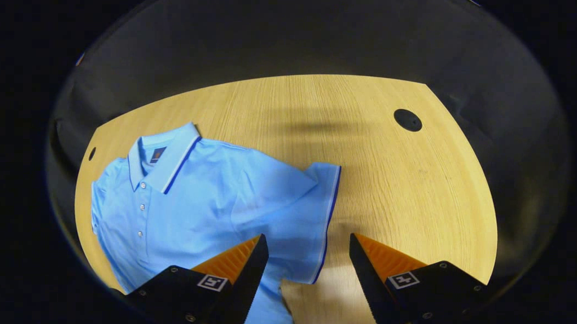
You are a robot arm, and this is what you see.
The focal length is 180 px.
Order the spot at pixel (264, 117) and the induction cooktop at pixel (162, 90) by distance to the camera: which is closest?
I can't find the induction cooktop in this picture.
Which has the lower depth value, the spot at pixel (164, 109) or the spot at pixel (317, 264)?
the spot at pixel (317, 264)
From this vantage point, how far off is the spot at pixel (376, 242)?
Close to 11.3 centimetres.
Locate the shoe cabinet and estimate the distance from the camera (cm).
I don't see any shoe cabinet in this image.
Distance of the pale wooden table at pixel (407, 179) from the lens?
17.8 centimetres or so.
